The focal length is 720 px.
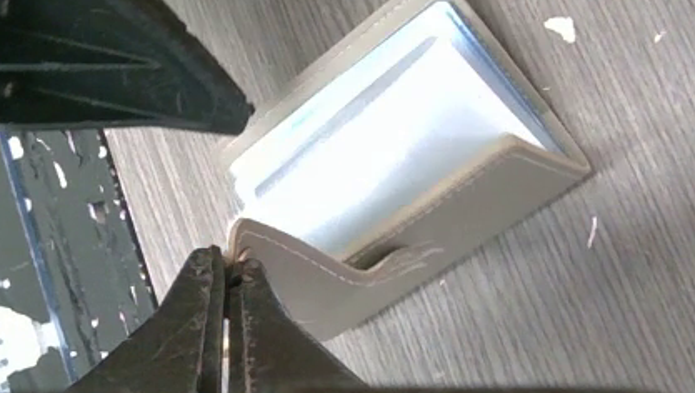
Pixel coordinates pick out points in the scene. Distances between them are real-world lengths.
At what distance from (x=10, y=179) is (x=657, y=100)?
28.2cm

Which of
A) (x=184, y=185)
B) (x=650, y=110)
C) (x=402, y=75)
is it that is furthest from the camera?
(x=184, y=185)

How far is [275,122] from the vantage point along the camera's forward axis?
28.0 cm

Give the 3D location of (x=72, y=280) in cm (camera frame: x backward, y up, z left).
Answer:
(-33.0, -4.0, 13.1)

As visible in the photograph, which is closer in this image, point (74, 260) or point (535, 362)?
point (535, 362)

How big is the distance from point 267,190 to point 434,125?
6.7 cm

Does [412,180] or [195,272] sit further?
[412,180]

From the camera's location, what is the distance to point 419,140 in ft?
0.80

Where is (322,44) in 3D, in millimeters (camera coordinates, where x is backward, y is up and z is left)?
(-272, 57, 10)

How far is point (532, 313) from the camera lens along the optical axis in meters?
0.25

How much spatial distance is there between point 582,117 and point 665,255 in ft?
0.16

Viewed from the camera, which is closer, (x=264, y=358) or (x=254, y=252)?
(x=264, y=358)

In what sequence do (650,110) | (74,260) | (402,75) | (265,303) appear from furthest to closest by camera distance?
(74,260)
(402,75)
(650,110)
(265,303)

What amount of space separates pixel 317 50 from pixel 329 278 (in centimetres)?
12.2

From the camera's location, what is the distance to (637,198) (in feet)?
0.76

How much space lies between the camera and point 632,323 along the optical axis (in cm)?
23.5

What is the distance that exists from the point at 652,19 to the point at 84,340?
0.27 m

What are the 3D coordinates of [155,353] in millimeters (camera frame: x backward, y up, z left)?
(-91, -20, 25)

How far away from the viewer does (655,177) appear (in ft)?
0.76

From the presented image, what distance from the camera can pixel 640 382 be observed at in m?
0.23

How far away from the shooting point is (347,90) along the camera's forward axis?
0.26m

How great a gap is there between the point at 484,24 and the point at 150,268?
170mm

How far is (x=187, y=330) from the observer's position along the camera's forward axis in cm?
10.0
